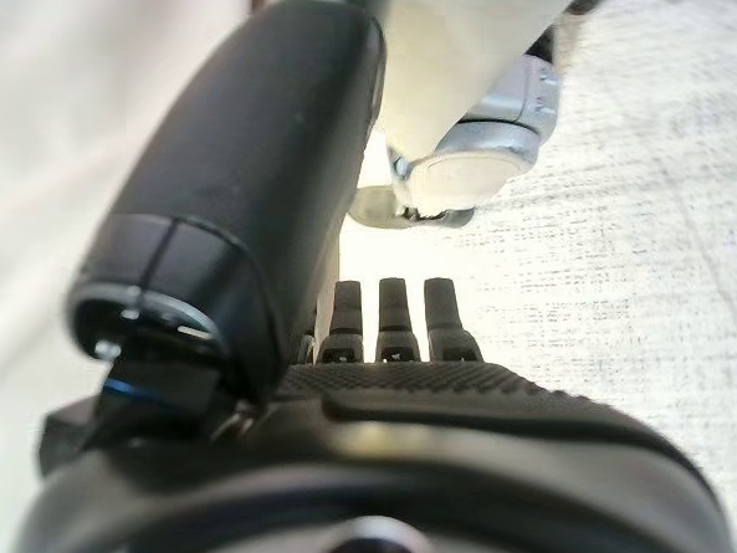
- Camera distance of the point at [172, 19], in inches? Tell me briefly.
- The range from the camera to the point at [172, 19] is 13.6 in.
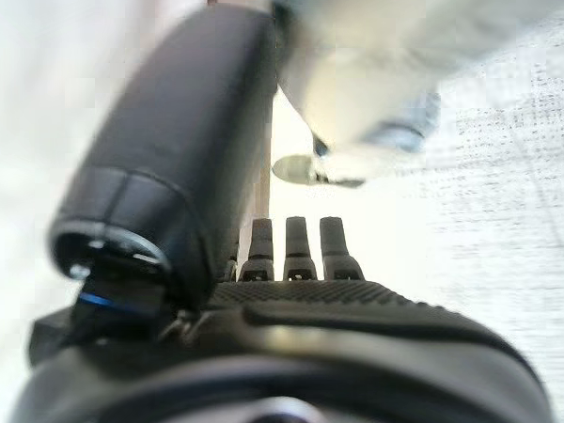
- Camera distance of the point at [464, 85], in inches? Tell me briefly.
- The range from the camera to the point at [464, 85] is 21.2 in.
